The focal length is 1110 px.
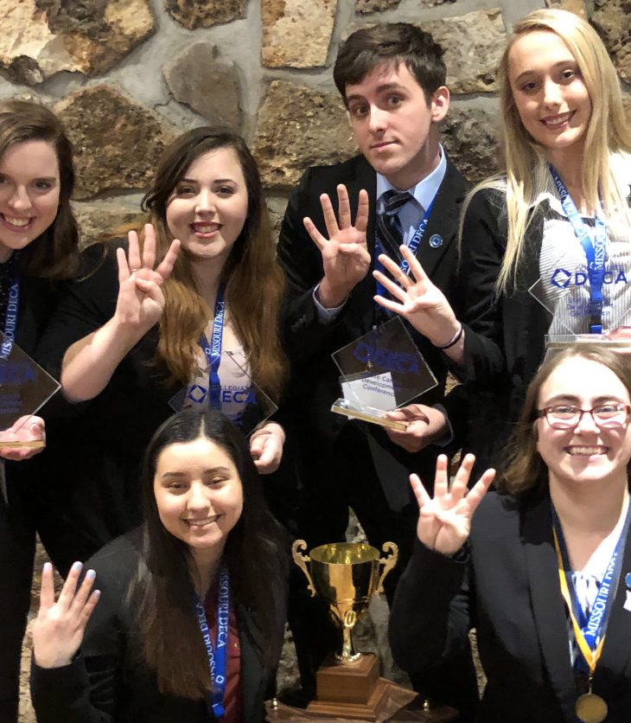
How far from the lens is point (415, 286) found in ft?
7.42

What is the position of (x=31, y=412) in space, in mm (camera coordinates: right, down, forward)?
(-576, 103, 2250)

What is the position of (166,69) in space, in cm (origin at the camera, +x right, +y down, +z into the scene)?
(-40, -78, 295)

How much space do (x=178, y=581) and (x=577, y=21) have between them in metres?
1.41

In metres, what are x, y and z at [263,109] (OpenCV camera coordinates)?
(-0.14, -0.67, 2.95)

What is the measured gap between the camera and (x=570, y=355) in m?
2.07

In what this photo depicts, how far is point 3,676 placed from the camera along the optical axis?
7.75ft

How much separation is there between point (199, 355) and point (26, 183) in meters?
0.51

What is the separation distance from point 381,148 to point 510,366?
21.8 inches

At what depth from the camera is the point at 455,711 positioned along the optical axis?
2170 millimetres

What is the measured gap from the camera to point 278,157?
296 centimetres

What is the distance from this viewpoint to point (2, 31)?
2.93m

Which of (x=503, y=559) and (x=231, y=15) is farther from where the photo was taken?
(x=231, y=15)

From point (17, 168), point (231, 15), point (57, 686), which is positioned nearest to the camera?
point (57, 686)

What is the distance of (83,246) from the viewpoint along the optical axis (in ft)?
10.0

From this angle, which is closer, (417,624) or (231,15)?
(417,624)

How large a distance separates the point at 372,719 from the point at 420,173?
118 cm

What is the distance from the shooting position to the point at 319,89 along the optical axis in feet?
9.57

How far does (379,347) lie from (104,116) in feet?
3.67

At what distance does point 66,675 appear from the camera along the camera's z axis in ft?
6.27

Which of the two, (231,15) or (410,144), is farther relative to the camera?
(231,15)

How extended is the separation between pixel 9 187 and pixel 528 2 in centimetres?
140

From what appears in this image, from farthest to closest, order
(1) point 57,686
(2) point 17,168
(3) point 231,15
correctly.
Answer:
(3) point 231,15, (2) point 17,168, (1) point 57,686
